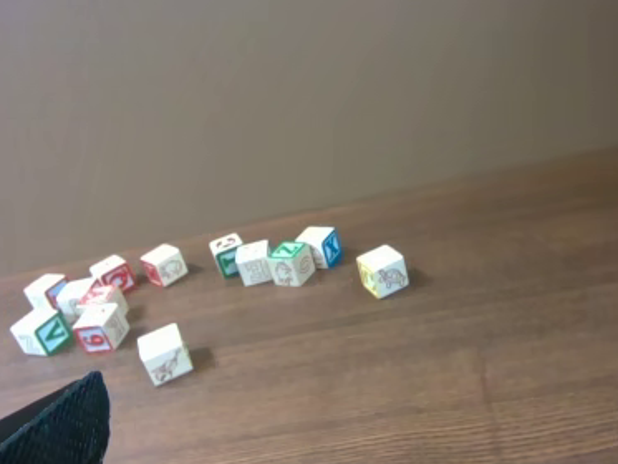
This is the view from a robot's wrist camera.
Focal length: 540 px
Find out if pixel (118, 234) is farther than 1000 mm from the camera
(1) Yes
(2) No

2

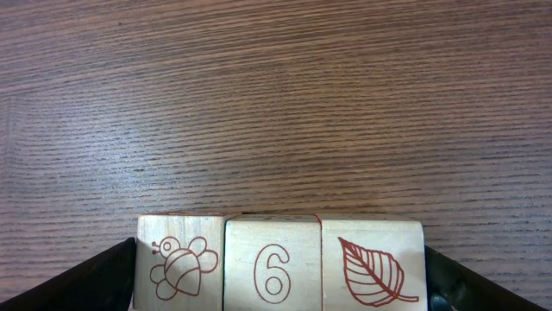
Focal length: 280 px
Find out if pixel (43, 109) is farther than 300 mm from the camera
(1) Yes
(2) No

2

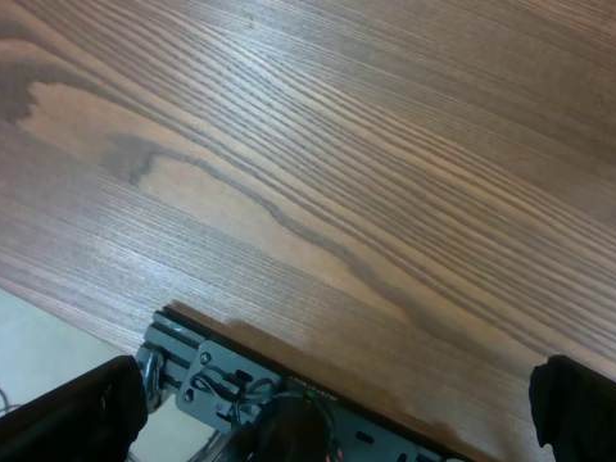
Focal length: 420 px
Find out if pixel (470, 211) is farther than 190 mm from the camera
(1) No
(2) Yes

2

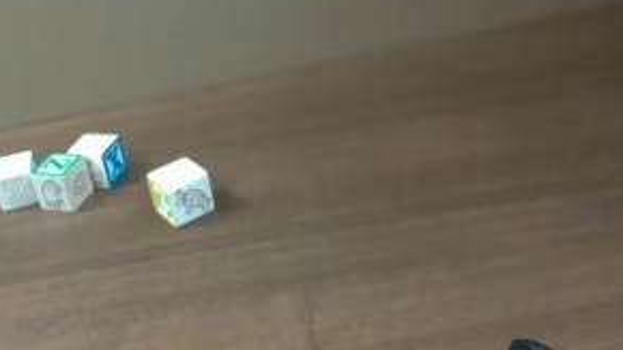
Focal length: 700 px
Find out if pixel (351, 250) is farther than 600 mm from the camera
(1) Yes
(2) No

2

